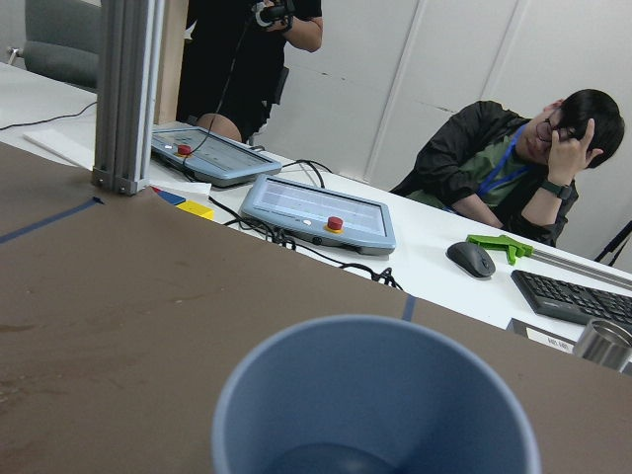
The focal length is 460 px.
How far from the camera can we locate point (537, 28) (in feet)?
6.687

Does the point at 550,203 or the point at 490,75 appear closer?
the point at 550,203

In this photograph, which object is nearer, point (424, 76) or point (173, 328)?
point (173, 328)

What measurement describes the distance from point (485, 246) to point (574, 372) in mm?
570

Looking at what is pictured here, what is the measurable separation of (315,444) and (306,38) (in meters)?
1.583

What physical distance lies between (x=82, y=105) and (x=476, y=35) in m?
1.731

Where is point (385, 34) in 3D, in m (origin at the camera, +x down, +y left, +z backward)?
(-0.979, -0.332, -2.219)

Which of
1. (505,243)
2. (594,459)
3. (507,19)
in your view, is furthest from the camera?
(507,19)

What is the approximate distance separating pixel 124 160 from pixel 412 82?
1956mm

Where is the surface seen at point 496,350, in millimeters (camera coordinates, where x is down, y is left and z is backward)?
(124, -193, -493)

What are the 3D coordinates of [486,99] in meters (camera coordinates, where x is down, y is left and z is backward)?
(-0.657, -0.815, -2.201)

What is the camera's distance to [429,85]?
2248mm

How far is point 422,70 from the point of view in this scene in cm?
223.3

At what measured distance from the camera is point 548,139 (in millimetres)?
1258

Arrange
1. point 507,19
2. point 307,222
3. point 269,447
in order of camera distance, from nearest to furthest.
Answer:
point 269,447 → point 307,222 → point 507,19

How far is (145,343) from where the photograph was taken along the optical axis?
0.376 meters

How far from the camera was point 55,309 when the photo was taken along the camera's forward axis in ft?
1.261

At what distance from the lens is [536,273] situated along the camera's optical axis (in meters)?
0.980

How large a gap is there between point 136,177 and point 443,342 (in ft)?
1.589

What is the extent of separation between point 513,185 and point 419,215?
1.393ft

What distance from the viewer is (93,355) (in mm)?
351

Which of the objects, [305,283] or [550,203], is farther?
[550,203]

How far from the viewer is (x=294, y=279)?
0.520m
